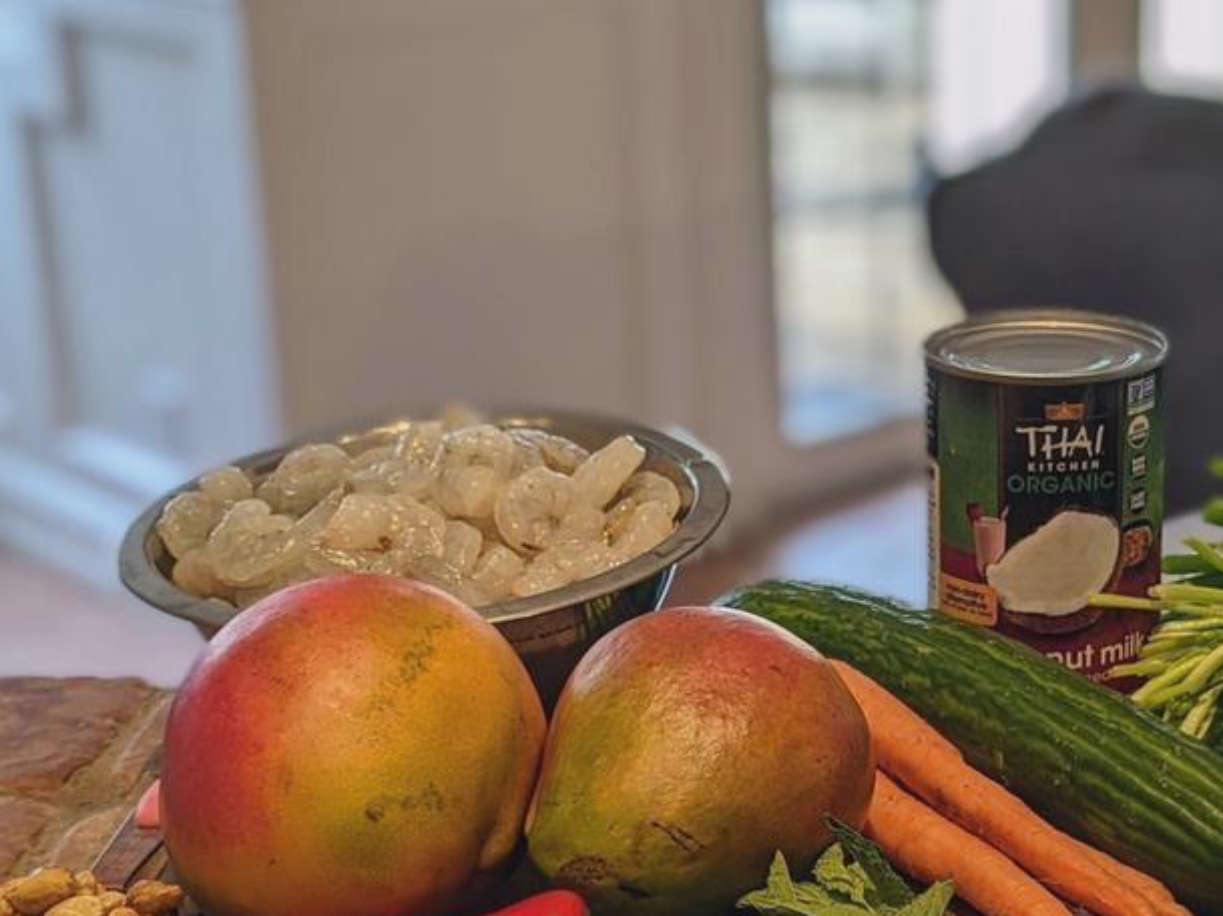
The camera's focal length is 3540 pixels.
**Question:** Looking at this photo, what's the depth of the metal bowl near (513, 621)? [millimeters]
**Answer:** around 1022 mm

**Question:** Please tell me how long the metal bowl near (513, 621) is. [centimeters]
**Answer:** around 17.8 cm

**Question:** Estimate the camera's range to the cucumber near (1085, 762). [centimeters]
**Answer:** around 104.8 cm

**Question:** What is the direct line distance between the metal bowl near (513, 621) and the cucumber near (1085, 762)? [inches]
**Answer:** around 6.8 in

